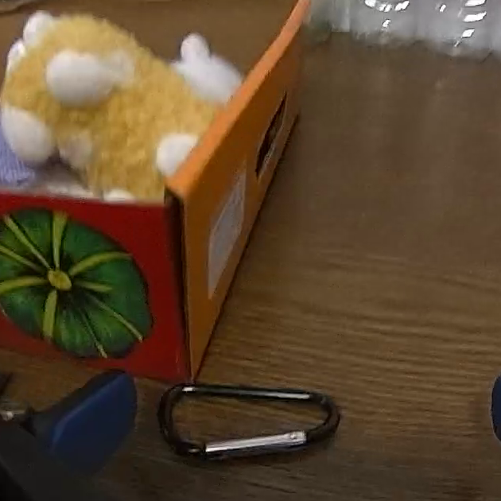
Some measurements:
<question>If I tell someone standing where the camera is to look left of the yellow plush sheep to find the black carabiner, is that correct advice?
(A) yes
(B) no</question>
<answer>B</answer>
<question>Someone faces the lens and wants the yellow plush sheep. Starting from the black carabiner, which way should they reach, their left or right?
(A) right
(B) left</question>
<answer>A</answer>
